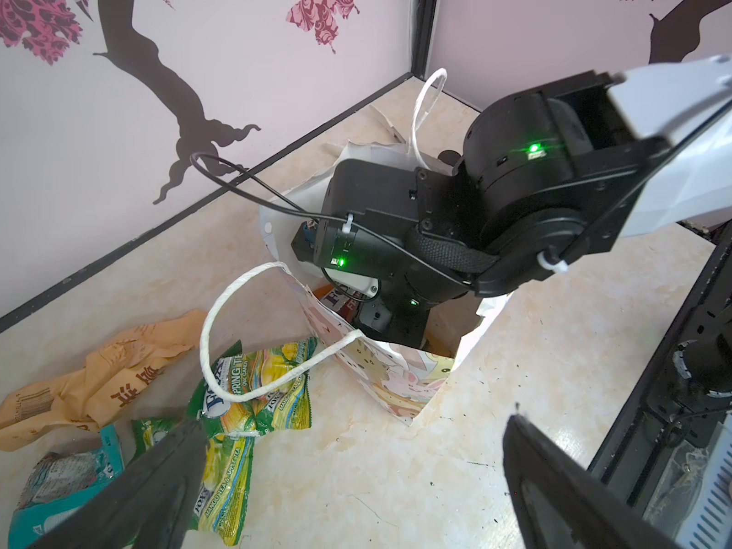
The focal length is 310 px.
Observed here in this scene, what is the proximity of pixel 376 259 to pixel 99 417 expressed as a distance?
0.40 meters

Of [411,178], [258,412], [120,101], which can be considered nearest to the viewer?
[411,178]

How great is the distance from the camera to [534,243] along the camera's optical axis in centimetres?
14.7

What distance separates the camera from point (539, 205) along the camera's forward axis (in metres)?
0.14

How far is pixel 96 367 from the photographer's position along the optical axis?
376 millimetres

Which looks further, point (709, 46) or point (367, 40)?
point (367, 40)

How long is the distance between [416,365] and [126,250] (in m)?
0.62

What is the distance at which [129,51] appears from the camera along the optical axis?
1.367 ft

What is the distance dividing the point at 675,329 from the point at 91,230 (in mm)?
961

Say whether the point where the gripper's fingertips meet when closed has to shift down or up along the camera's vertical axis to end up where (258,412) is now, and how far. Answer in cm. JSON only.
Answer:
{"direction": "down", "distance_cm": 11.4}

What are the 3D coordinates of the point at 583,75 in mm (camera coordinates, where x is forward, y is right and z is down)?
(156, 108, -93)

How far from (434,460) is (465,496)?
47 millimetres

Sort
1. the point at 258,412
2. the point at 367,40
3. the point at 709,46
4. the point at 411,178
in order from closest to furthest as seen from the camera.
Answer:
the point at 411,178 → the point at 258,412 → the point at 709,46 → the point at 367,40

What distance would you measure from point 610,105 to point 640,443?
45.2 centimetres

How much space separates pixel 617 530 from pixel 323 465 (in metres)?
0.40

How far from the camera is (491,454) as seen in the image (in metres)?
0.41

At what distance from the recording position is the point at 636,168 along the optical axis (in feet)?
0.42

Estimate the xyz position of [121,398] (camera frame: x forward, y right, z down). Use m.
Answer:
(0.357, -0.293, 0.138)

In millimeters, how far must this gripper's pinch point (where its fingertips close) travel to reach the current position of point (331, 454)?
355

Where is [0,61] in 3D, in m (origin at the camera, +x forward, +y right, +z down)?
(0.336, -0.443, -0.240)

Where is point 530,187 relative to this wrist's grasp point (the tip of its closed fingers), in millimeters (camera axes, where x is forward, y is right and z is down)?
(41, 77, -82)

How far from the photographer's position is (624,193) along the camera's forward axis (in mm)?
136

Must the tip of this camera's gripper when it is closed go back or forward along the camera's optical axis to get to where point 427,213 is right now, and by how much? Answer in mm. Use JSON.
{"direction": "forward", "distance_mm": 81}

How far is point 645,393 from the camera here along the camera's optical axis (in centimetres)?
44.6

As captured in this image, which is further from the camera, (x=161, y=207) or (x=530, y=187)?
(x=161, y=207)

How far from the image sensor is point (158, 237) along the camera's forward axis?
557mm

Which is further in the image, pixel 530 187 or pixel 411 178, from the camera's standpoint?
pixel 411 178
